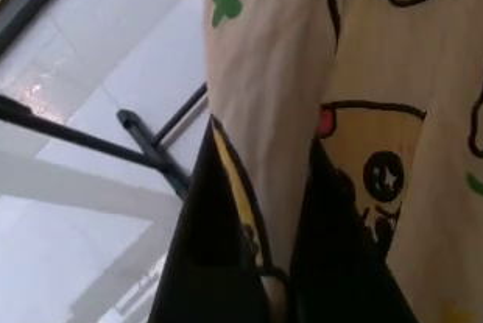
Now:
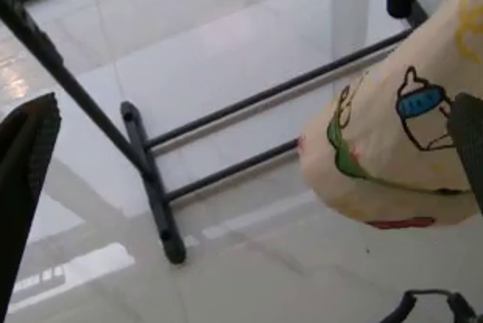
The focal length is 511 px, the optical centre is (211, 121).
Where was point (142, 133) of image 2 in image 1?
[146, 132]
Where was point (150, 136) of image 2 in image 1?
[154, 131]
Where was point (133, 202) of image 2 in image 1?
[163, 198]
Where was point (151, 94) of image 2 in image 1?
[144, 93]
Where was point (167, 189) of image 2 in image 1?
[186, 171]
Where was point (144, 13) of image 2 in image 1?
[104, 20]
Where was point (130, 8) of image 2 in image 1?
[90, 22]
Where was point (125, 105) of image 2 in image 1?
[121, 113]
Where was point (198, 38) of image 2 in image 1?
[162, 22]
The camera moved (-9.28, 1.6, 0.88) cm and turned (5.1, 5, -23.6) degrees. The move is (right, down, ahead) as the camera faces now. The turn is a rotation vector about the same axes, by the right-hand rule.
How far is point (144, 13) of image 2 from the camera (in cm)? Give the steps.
In image 1: (104, 20)
Lens distortion: small
With the camera's turn undone = (104, 20) rotated by (-5.1, -5, 23.6) degrees = (101, 21)
Parallax in x = 101 - 144 = -43 px
Pixels from centre = 101 - 211 = -110 px
Depth = (focal length * move right - pixels from centre * move ahead) / parallax = (511 * (-9.28) - (-110) * 0.88) / (-43) = (-4742.08 - (-96.8)) / (-43) = -4645.28 / (-43) = 108.0 cm
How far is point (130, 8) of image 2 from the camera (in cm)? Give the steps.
In image 1: (90, 22)
Lens distortion: small
With the camera's turn undone = (90, 22) rotated by (-5.1, -5, 23.6) degrees = (87, 17)
Parallax in x = 87 - 130 = -43 px
Pixels from centre = 87 - 211 = -124 px
Depth = (focal length * move right - pixels from centre * move ahead) / parallax = (511 * (-9.28) - (-124) * 0.88) / (-43) = (-4742.08 - (-109.12)) / (-43) = -4632.96 / (-43) = 107.7 cm
